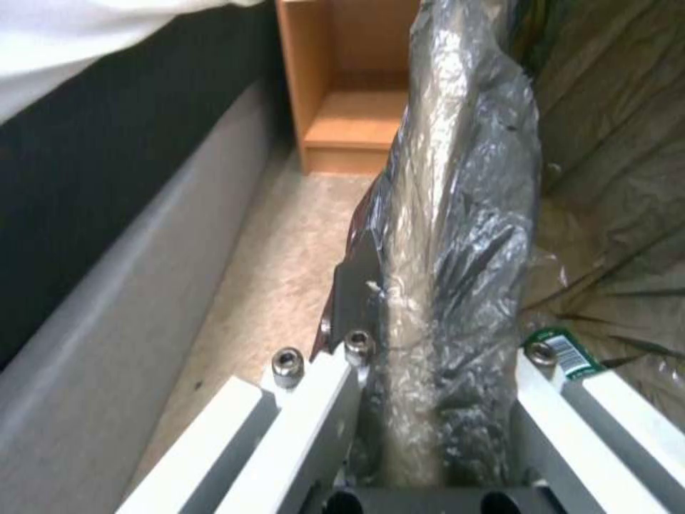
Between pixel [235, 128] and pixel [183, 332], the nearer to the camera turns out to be pixel [183, 332].
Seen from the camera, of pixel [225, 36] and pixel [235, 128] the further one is pixel [235, 128].
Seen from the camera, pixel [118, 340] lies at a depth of 14.3 inches.
